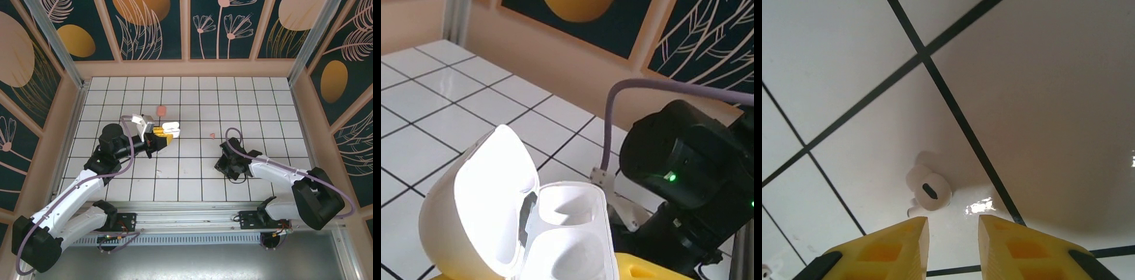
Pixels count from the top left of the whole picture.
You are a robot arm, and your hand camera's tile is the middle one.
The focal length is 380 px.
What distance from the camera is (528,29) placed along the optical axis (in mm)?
830

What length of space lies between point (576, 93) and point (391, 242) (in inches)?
20.86

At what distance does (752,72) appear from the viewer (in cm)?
68.1

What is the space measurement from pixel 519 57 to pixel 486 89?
16.8 cm

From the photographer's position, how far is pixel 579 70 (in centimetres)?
81.7

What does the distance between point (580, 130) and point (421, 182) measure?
0.314 m

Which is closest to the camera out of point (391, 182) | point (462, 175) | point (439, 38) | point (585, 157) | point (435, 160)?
point (462, 175)

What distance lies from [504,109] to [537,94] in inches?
4.20

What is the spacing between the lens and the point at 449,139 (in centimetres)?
57.4

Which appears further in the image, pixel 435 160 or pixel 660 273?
pixel 435 160

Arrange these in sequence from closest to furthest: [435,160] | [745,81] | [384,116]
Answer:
1. [435,160]
2. [384,116]
3. [745,81]

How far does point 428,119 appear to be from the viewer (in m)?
0.599

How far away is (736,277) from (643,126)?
0.330 meters

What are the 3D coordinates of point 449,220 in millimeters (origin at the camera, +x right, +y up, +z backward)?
(-20, -14, -63)

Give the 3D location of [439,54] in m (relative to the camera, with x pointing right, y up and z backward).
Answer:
(-0.271, 0.181, -0.794)

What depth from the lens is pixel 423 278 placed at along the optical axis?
1.252 feet

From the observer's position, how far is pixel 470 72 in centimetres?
76.9

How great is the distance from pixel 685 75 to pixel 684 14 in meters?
0.114

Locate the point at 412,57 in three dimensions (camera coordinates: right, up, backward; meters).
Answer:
(-0.310, 0.165, -0.747)

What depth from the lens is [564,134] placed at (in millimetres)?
678

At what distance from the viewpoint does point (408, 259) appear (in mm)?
393

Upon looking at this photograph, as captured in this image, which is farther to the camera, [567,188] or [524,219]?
[567,188]

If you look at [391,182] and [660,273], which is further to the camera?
[391,182]
